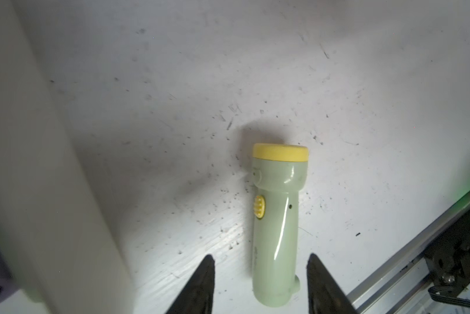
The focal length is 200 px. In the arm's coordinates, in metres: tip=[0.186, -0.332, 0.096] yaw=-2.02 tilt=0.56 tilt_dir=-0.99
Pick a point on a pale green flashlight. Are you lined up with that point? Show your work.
Pale green flashlight: pixel (279, 161)
Going straight down, the gripper lands at: (230, 212)
Offset right in the image ~ 0.028 m
Offset up in the image ~ 0.043 m
Image right, in the arm's axes = (cos(yaw), sin(yaw)) = (cos(-2.02), sin(-2.02)) = (-0.434, -0.901)
Image up, in the arm's axes = (-sin(yaw), cos(yaw)) = (0.901, -0.434)
Move = offset right * image right + offset up * image up = 0.028 * (-0.434, -0.901) + 0.043 * (0.901, -0.434) = (0.027, -0.044) m
Target = tip + move = (0.186, -0.332) + (0.027, -0.044) = (0.213, -0.376) m
Length of the move = sqrt(0.027**2 + (-0.044)**2) = 0.052 m
Lined up (within 0.02 m)? 0.052 >= 0.02, so no
